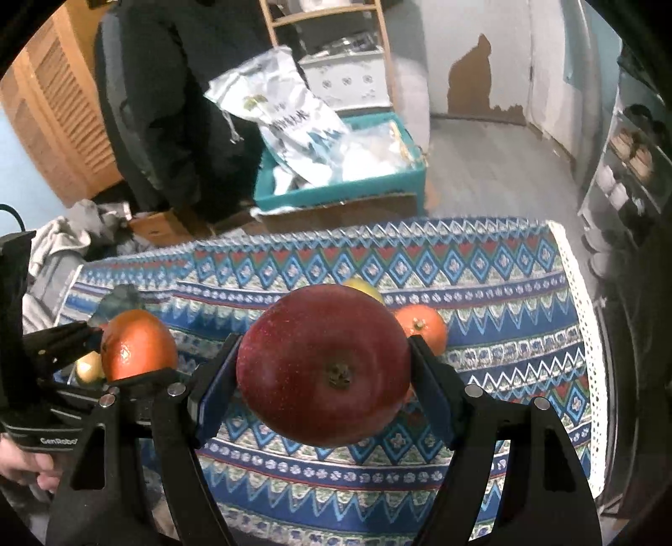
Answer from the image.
Q1. Does the camera see the point at (316, 162) from a shorter distance than the point at (335, 304)? Yes or no?
A1. no

Q2. How far off is the point at (213, 234) from whoever took this picture? No need to be exact.
A2. about 103 centimeters

Q3. Report the depth value at the point at (459, 105). No need to be exact.
A3. about 116 centimeters

